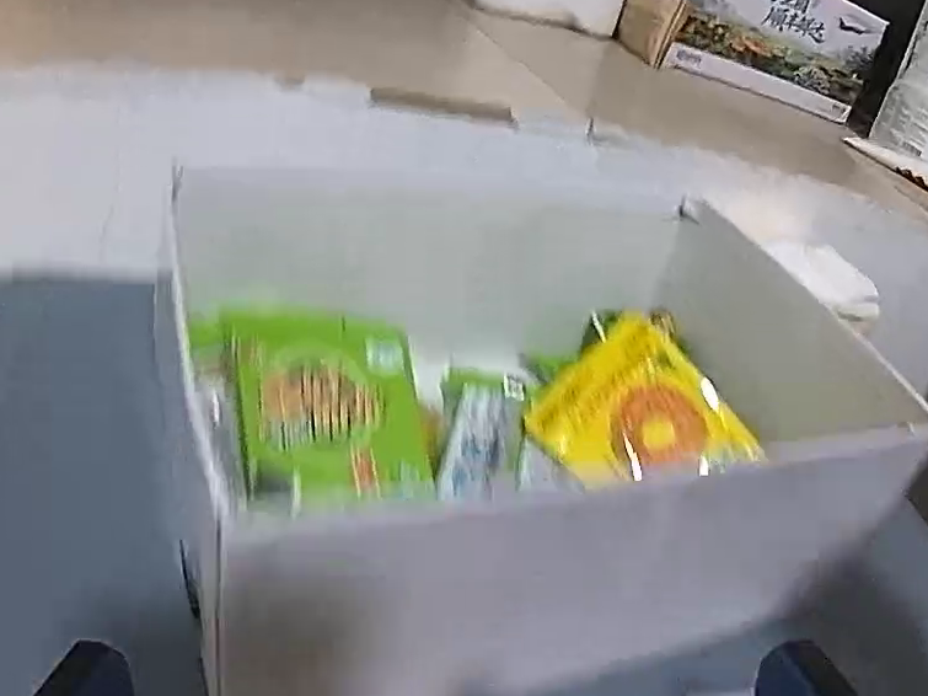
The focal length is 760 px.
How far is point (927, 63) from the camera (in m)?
0.672
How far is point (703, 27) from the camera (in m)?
0.696
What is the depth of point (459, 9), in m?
0.685
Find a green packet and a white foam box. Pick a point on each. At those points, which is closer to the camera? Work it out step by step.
Green packet: at (331, 422), depth ≈ 29.8 cm
White foam box: at (379, 610), depth ≈ 19.5 cm
Depths: 19.5 < 29.8
Answer: white foam box
